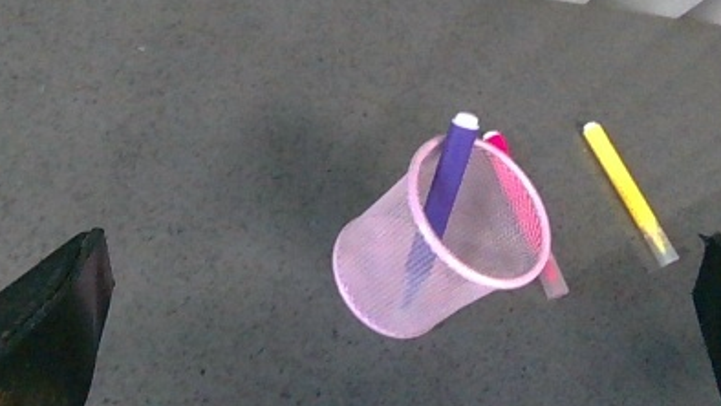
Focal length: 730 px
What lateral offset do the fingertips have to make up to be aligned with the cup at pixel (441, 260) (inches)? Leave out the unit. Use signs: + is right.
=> +1.8
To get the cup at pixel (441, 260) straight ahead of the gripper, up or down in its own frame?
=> down
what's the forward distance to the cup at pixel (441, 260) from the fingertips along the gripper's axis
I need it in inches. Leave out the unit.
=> 7.5
